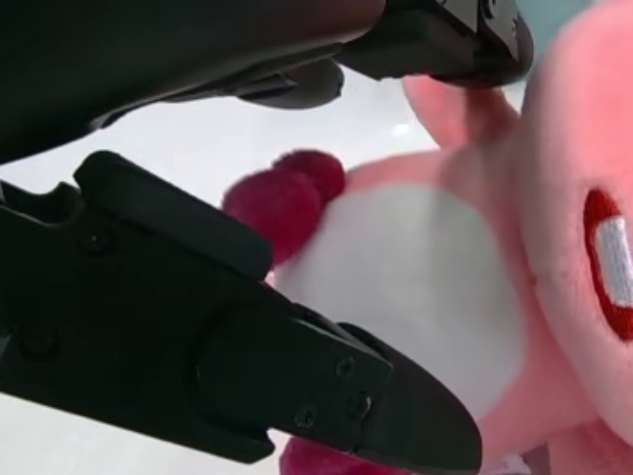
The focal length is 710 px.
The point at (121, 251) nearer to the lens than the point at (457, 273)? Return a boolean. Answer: True
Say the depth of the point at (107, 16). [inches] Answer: The camera is 2.5 in from the point at (107, 16).
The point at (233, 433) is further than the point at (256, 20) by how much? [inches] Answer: I'd say 1.0 in.
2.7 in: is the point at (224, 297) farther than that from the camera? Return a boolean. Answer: True
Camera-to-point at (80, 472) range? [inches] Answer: Roughly 10.9 in.
